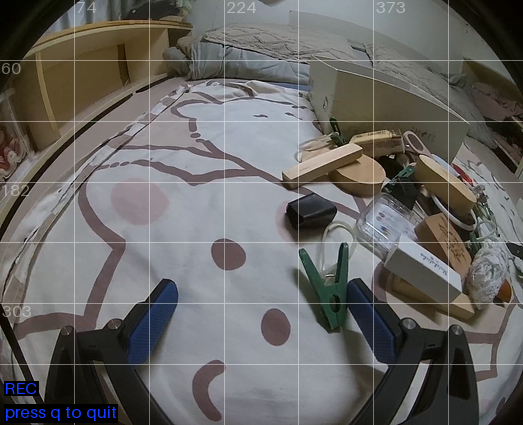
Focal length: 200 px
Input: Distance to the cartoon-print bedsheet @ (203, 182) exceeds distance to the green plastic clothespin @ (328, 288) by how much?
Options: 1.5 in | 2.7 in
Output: 2.7 in
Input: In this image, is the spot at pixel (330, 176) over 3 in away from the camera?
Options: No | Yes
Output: Yes
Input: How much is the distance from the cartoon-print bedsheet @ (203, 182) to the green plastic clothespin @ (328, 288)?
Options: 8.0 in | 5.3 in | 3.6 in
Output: 5.3 in
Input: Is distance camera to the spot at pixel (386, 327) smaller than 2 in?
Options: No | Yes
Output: No
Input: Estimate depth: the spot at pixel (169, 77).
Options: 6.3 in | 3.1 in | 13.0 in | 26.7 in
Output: 26.7 in
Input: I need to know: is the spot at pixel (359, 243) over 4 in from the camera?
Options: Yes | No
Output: Yes
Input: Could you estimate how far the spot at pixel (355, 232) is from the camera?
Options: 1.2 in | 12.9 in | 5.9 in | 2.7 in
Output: 5.9 in
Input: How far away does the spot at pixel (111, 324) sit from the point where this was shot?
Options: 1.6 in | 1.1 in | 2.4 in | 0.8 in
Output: 2.4 in
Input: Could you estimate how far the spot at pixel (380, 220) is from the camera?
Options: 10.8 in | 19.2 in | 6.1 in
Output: 6.1 in
